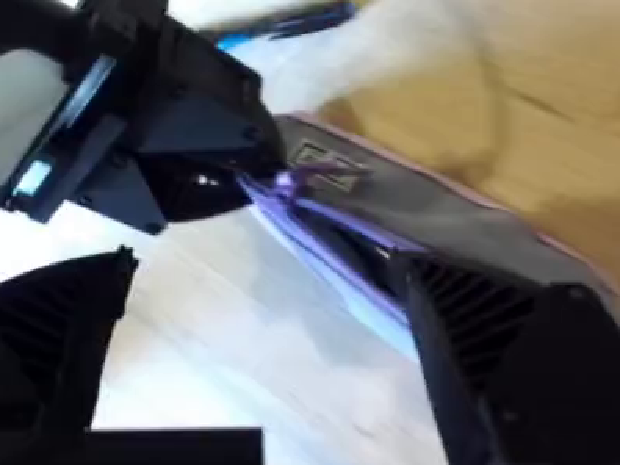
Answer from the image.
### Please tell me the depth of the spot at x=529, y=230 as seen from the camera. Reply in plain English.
Roughly 12 inches.

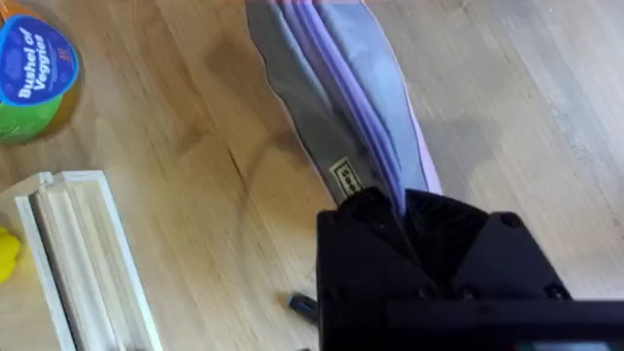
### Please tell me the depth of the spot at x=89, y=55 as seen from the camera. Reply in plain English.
Roughly 13 inches.

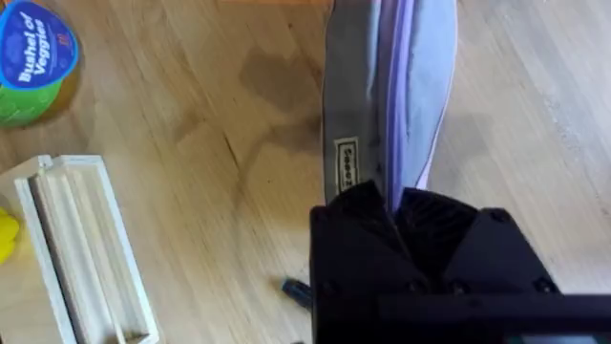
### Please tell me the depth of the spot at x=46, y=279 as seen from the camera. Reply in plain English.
Roughly 11 inches.

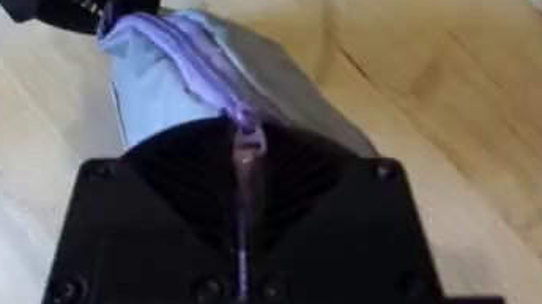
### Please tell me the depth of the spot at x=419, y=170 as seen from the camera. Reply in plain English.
Roughly 15 inches.

